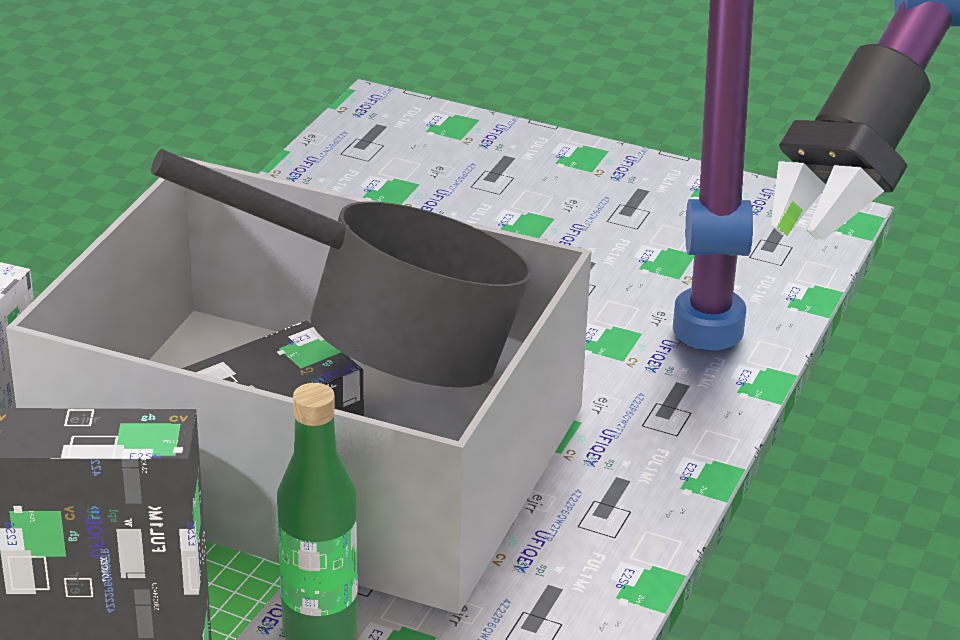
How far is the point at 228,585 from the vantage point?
5.650ft

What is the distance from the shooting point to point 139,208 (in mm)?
1881

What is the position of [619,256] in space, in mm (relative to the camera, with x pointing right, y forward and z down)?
(141, 2141, -64)

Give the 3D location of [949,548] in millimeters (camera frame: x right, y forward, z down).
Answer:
(635, 2861, 309)

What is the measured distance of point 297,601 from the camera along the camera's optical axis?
1.63 meters

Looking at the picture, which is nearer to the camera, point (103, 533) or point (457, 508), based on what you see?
point (103, 533)

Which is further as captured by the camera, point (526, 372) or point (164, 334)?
point (164, 334)

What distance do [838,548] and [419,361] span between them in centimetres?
127.3

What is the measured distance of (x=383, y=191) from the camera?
223.4 cm

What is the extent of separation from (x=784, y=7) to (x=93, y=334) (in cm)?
260.7

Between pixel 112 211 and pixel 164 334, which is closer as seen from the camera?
pixel 164 334

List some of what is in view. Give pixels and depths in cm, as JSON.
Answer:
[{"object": "pot", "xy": [386, 290], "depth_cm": 171.7}]

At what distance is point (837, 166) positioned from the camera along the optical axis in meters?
1.52

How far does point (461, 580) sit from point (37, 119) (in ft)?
7.51

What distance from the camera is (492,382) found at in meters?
1.95

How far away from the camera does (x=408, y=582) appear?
1702 mm

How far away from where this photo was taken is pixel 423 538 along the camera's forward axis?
1.67 m

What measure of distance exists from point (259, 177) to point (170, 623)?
53.1 centimetres
